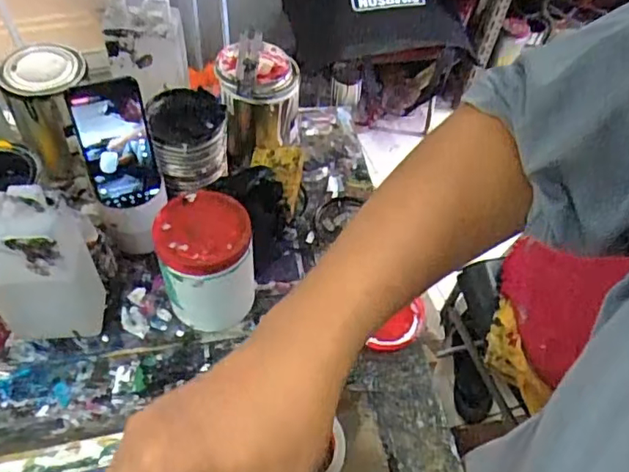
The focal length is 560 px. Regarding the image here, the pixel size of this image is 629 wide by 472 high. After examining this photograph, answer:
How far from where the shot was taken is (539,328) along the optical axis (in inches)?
36.06

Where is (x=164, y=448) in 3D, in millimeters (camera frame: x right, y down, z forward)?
(-60, 85, 226)

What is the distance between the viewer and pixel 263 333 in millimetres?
280

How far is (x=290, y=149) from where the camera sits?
801 mm

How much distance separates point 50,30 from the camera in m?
2.140

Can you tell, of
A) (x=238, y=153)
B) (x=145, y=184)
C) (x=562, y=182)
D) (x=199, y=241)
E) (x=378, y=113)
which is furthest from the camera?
(x=378, y=113)

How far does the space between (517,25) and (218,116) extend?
5.976 ft

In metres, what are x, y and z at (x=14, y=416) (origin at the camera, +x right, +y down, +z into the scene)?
(-0.327, 0.197, 0.615)

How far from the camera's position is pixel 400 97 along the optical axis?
2.213 meters

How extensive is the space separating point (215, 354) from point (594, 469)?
0.477m

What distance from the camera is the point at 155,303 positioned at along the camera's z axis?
0.692 meters

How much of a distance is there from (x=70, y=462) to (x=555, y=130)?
49.6 centimetres

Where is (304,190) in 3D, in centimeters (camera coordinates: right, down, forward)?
(-1.5, -6.8, 83.3)

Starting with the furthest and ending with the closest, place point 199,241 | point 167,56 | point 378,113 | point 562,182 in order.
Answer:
point 378,113, point 167,56, point 199,241, point 562,182

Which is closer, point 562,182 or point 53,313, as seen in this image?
point 562,182

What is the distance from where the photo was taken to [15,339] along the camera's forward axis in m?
0.648

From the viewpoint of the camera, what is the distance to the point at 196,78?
217.3 cm

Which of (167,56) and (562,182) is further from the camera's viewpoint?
(167,56)

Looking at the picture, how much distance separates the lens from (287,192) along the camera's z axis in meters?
0.757

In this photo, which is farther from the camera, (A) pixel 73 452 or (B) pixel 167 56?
(B) pixel 167 56

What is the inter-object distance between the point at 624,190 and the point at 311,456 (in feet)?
0.693

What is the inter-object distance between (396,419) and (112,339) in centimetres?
34.4

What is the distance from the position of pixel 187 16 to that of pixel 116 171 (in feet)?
5.192
